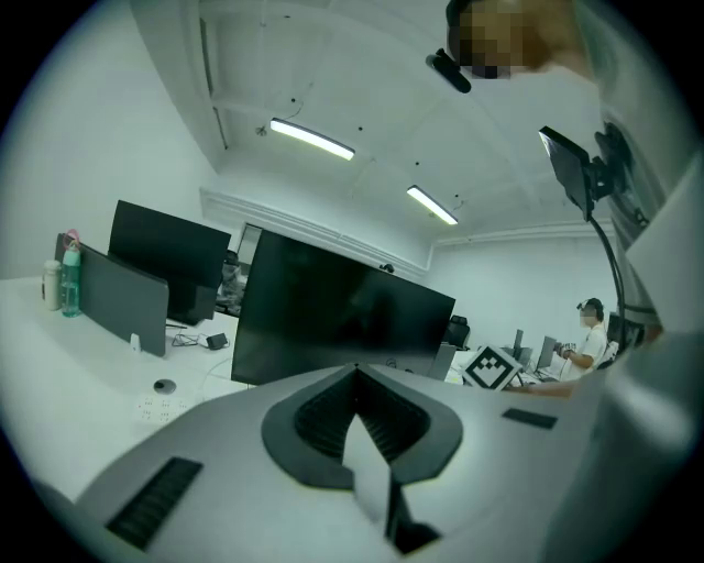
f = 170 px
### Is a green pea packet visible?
No.

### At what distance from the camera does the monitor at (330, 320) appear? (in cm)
About 38 centimetres.

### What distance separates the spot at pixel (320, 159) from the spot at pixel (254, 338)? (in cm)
About 364 centimetres.

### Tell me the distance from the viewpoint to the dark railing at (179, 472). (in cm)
I don't see any dark railing in this image.

